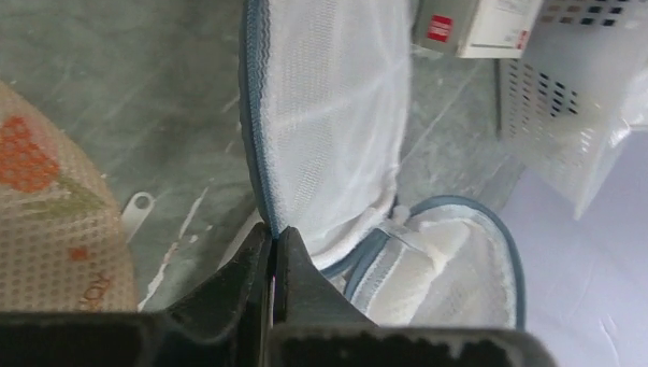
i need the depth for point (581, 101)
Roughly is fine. 34 centimetres
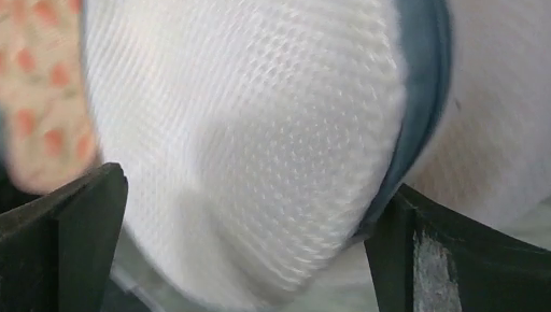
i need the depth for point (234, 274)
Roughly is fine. 14 centimetres
